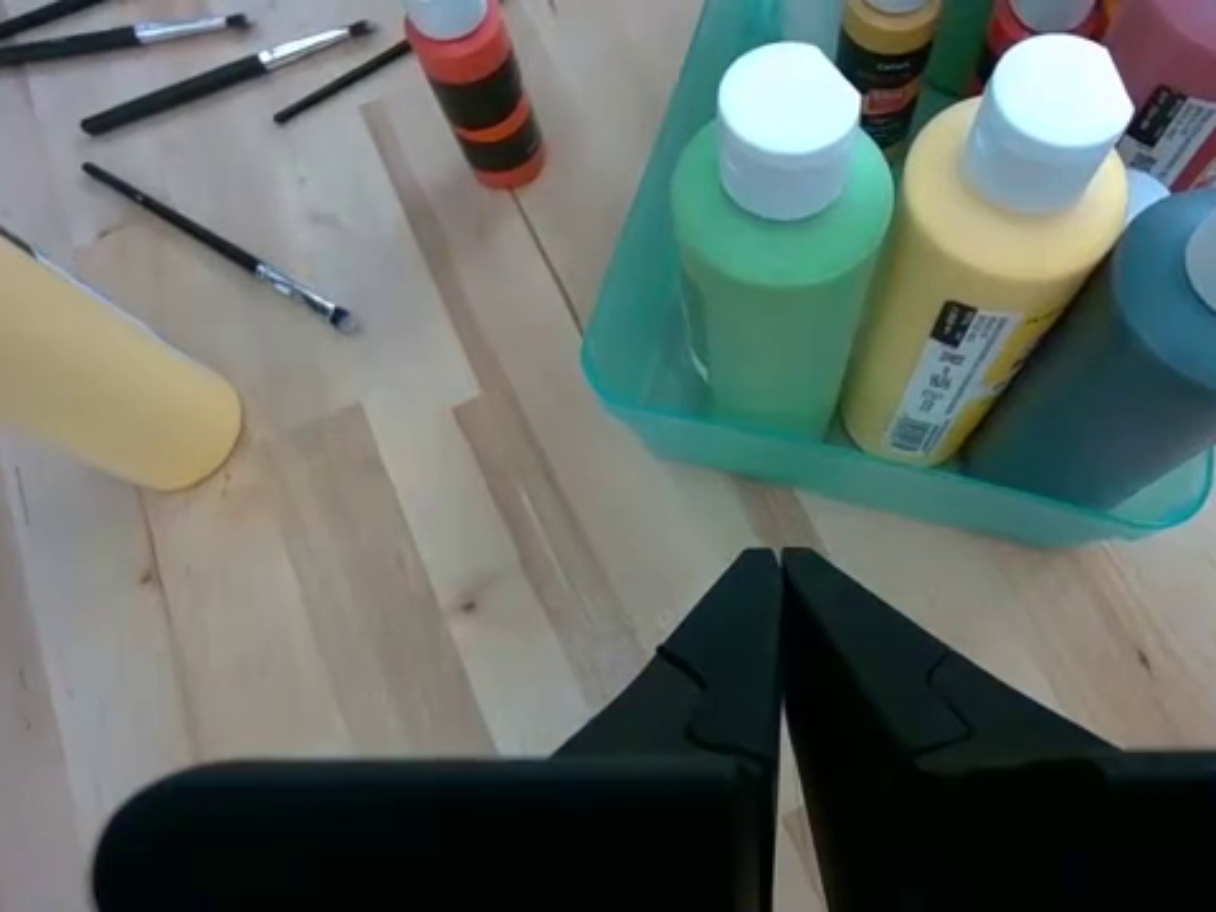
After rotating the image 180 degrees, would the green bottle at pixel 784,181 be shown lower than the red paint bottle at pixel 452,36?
no

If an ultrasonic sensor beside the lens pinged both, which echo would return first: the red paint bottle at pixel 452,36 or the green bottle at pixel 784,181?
the green bottle

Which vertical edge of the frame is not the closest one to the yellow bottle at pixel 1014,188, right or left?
left

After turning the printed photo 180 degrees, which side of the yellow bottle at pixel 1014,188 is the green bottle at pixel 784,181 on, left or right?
right

